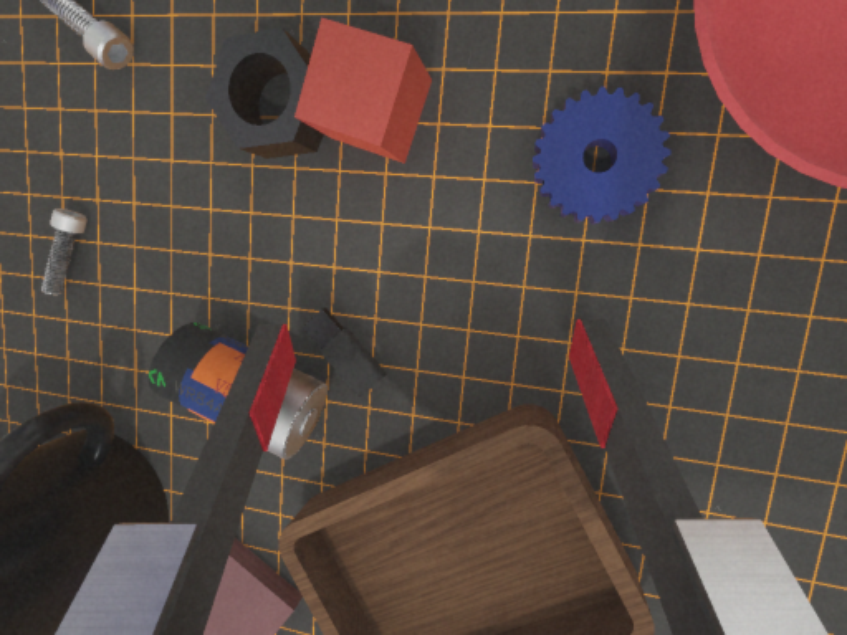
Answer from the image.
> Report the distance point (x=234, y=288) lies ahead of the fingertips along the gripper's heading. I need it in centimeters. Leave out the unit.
4.0
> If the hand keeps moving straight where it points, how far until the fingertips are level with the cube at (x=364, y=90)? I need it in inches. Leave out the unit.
1.3
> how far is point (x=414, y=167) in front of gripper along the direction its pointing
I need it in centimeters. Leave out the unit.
4.9
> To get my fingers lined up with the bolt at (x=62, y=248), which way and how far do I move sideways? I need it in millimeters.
165 to the left
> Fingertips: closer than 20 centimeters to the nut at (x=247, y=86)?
yes
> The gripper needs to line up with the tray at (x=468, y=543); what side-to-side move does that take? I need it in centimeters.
1.6 to the right
